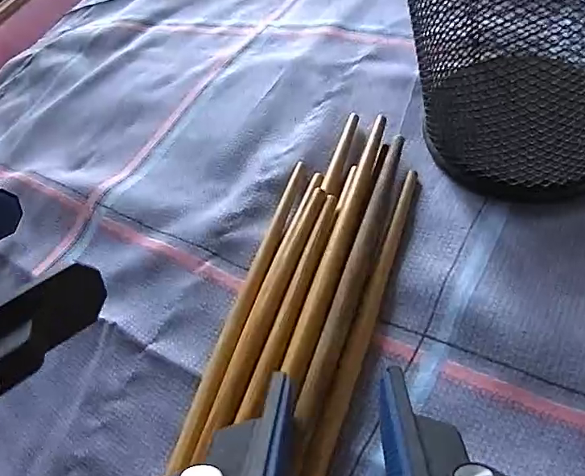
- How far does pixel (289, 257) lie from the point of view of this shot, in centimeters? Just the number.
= 16.5
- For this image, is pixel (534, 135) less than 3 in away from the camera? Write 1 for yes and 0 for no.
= 0
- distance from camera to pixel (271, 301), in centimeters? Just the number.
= 15.7
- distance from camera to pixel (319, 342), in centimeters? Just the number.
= 14.5
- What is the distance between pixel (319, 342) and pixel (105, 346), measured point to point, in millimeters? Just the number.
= 86
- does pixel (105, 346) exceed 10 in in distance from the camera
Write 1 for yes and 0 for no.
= 0
